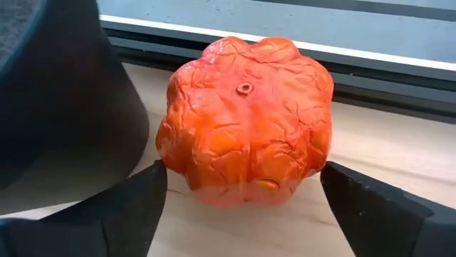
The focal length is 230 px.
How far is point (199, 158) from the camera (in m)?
0.079
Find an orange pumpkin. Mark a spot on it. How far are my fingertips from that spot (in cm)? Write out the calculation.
Where the fingertips would meet: pixel (248, 169), depth ~ 10.9 cm
Orange pumpkin: pixel (243, 139), depth ~ 7.9 cm
Ahead = object depth - fingertip depth = 7.9 - 10.9 = -3.0 cm
Right of the fingertips ~ -0.5 cm
Down from the fingertips ~ -1.5 cm
Total distance = sqrt(ahead**2 + right**2 + down**2) = sqrt((-3.0)**2 + (-0.5)**2 + (-1.5)**2) = 3.4 cm
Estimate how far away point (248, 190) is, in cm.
8.5
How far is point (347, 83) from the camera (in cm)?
13.3
